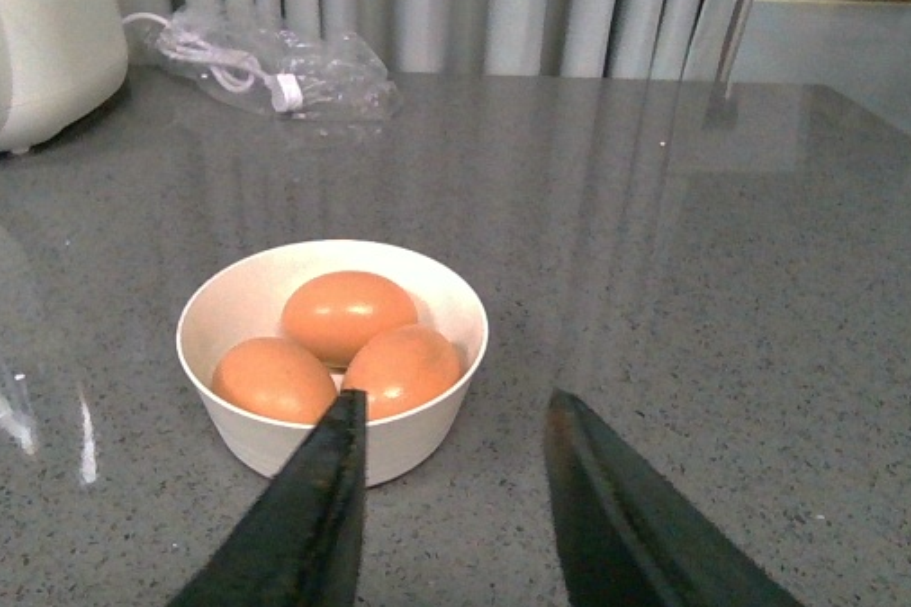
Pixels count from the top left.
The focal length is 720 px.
the white bowl near (234,307) lateral side vs the fingertips - left
TCP advance needed to reach the white bowl near (234,307) - 6.9 inches
fingertip distance (the uppermost egg near (339,310)) - 7.8 inches
